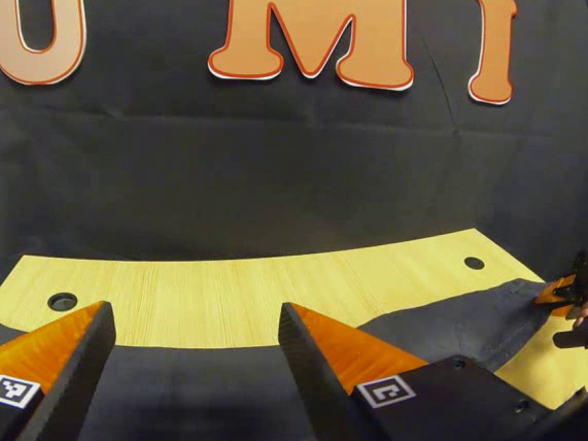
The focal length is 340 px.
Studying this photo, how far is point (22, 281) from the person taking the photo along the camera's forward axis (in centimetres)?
47.9

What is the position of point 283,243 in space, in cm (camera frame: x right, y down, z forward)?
(-2.1, 5.7, 71.6)

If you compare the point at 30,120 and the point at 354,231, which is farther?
the point at 354,231

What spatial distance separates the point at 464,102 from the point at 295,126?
1.294 ft

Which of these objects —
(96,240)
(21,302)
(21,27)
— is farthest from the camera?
(96,240)

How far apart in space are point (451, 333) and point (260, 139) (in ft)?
1.683

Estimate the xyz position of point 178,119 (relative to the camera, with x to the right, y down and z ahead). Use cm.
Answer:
(-18.8, -19.1, 49.8)

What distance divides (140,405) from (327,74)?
636mm

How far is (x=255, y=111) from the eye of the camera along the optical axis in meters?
0.526

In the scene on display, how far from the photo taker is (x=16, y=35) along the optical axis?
1.058 ft

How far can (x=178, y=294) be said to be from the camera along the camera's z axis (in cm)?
57.0

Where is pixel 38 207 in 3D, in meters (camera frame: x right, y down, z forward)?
(-0.508, -0.011, 0.522)

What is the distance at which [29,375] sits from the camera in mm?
73

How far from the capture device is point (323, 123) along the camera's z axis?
571 millimetres

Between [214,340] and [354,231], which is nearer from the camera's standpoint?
[214,340]

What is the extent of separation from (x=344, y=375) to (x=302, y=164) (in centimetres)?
53.4

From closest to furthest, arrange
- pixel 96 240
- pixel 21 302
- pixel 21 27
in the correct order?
pixel 21 27 → pixel 21 302 → pixel 96 240

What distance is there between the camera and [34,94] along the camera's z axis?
0.398 m

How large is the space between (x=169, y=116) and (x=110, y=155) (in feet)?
0.444

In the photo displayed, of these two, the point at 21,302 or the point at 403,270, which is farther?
the point at 403,270

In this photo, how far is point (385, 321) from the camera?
1.752 ft

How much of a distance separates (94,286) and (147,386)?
10.86 inches

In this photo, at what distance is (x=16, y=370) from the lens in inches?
2.86
